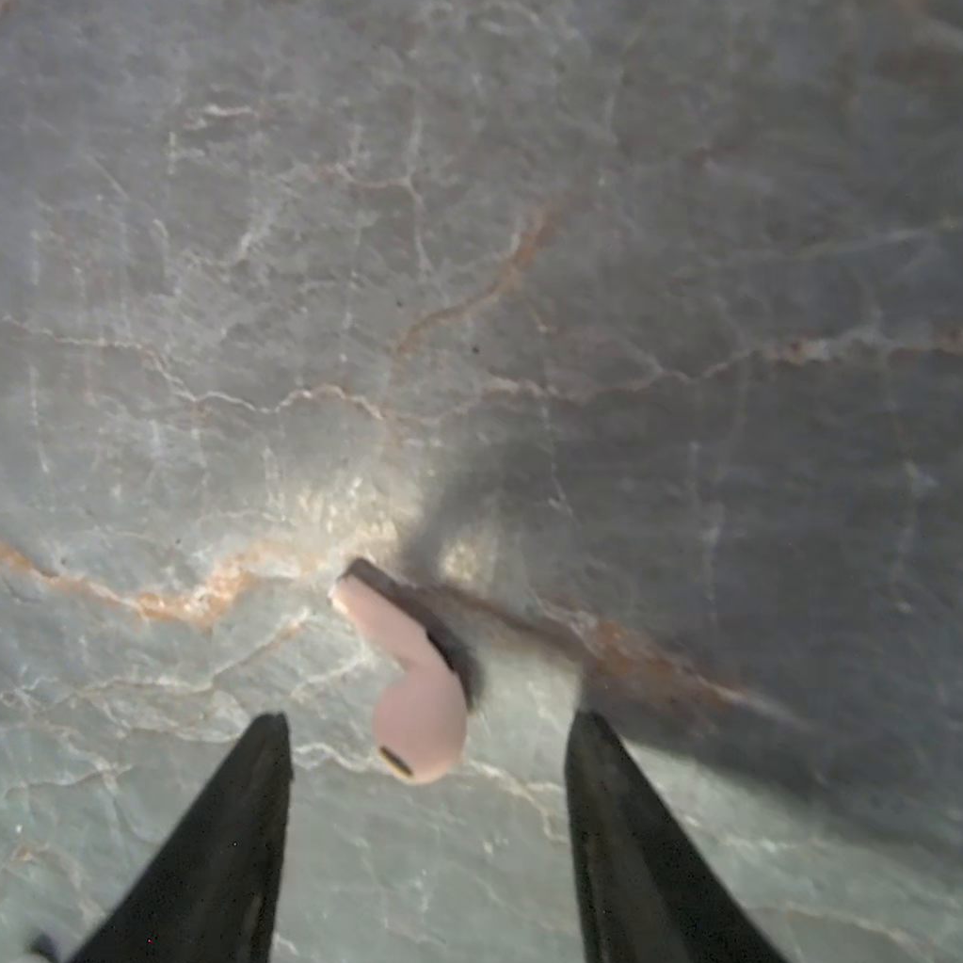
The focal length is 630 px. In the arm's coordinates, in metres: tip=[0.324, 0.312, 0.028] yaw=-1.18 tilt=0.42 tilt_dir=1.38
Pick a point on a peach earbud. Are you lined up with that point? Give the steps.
Peach earbud: at (419, 717)
Where the gripper would land: (444, 712)
Offset right in the image ≈ -0.004 m
Offset up in the image ≈ -0.001 m
Image right, in the arm's axes = (cos(yaw), sin(yaw)) = (cos(-1.18), sin(-1.18)) = (0.381, -0.925)
Image up, in the arm's axes = (-sin(yaw), cos(yaw)) = (0.925, 0.381)
Move = offset right · image right + offset up · image up = -0.004 · (0.381, -0.925) + (-0.001) · (0.925, 0.381) = (-0.002, 0.003) m
Target = tip + move = (0.324, 0.312) + (-0.002, 0.003) = (0.322, 0.315) m
Length of the move = √((-0.002)² + 0.003²) = 0.004 m
Lined up (within 0.02 m)? 0.004 < 0.02, so yes
